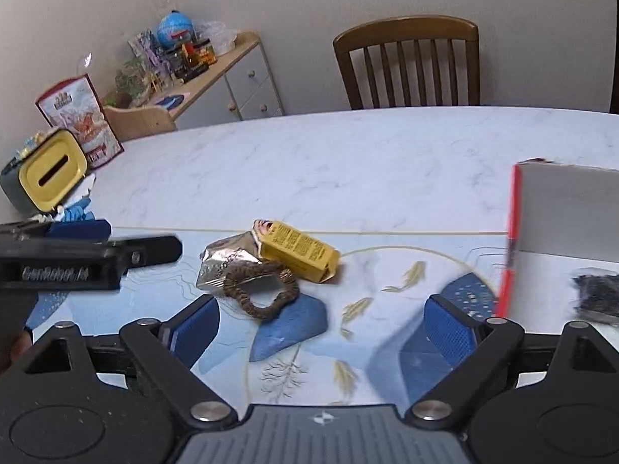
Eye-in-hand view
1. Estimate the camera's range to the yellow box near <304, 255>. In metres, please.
Around 0.376 m.
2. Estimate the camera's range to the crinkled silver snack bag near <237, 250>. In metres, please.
Around 0.397 m.
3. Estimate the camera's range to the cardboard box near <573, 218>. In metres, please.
Around 0.298 m.
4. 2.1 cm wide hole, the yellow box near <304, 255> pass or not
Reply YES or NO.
NO.
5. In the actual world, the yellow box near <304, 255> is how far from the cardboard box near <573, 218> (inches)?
Around 10.6 in.
